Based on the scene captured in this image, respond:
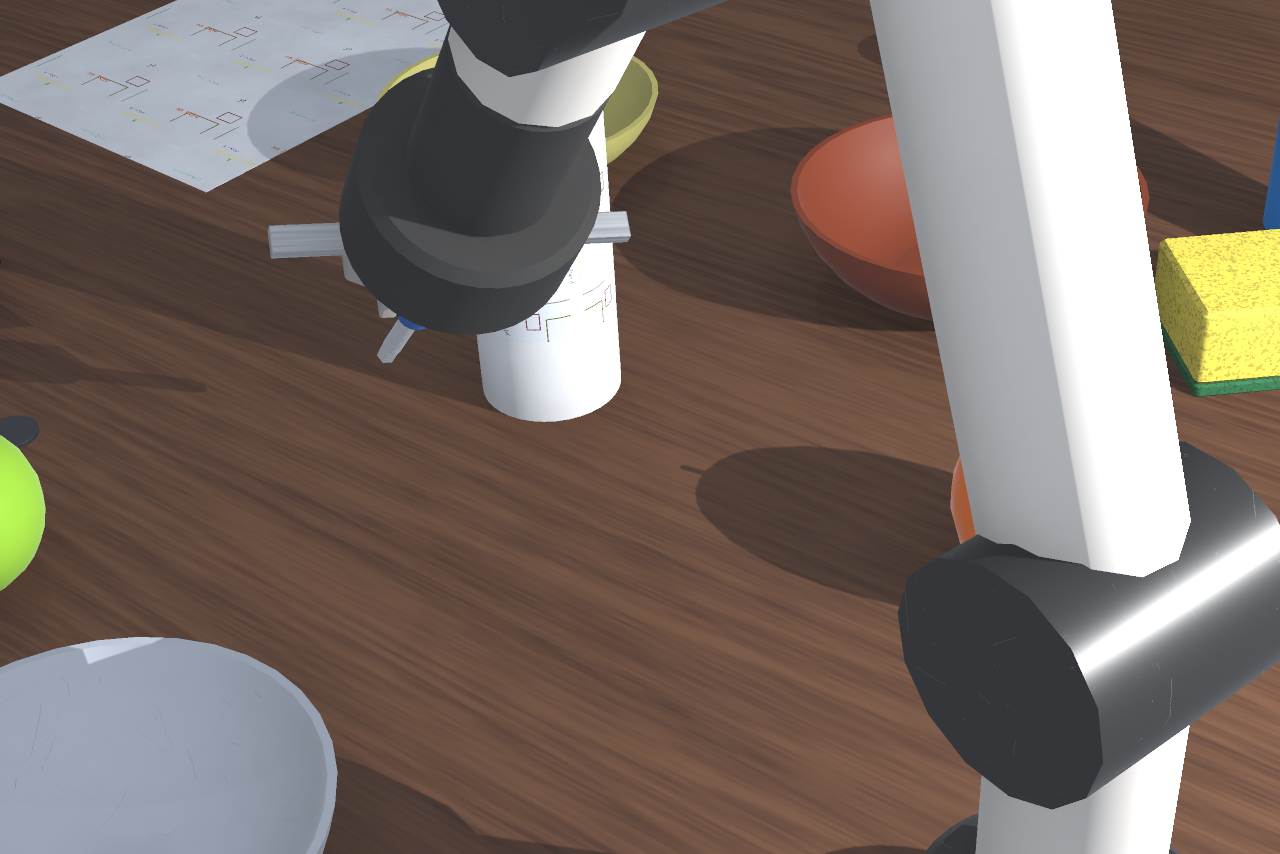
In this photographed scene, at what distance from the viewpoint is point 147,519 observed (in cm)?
76.6

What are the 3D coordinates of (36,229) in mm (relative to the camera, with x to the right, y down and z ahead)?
(-303, -99, 963)

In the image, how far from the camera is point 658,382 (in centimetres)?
82.6

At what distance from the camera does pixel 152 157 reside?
102.0cm

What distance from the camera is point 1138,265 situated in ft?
1.41

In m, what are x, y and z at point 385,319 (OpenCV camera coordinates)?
(-0.116, -0.049, 0.878)

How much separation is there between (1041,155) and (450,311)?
0.890ft

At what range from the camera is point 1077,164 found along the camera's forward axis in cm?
41.2

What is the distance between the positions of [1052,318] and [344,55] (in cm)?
76.1

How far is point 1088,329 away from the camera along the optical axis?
1.395 feet

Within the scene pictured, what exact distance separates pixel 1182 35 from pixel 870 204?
0.28 meters

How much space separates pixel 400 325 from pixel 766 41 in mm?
433

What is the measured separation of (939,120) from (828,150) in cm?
48.3

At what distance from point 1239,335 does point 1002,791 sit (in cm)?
34.5

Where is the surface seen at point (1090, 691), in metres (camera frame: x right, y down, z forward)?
(0.102, 0.060, 0.433)

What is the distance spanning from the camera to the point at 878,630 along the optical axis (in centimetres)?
69.1

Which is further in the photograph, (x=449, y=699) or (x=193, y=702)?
(x=449, y=699)

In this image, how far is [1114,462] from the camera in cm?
43.7

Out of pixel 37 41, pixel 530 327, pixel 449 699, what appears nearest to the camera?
pixel 449 699

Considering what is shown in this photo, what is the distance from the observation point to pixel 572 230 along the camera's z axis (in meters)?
0.63

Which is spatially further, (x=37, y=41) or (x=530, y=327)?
(x=37, y=41)

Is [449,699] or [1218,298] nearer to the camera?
[449,699]

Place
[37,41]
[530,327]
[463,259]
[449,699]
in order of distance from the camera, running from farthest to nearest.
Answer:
[37,41] > [530,327] > [449,699] > [463,259]
